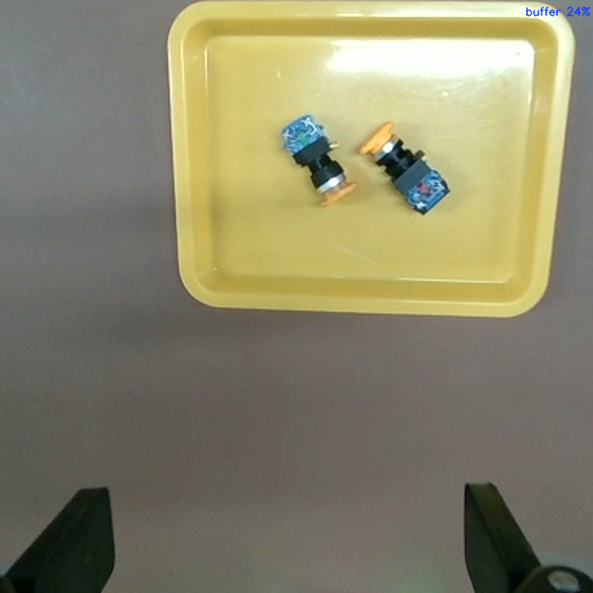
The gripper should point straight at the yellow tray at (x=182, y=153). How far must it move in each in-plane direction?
11.3 centimeters left, then 12.7 centimeters up.

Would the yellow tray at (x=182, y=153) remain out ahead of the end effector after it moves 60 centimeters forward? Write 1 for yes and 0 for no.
0

